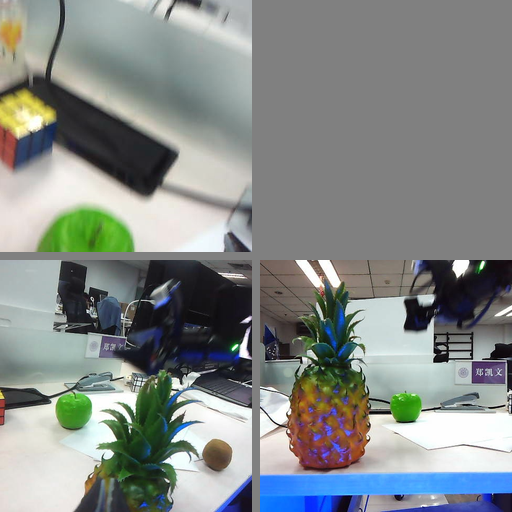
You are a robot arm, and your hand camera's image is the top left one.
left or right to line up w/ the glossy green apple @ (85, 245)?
left

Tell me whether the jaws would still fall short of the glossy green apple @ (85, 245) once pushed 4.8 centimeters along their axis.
yes

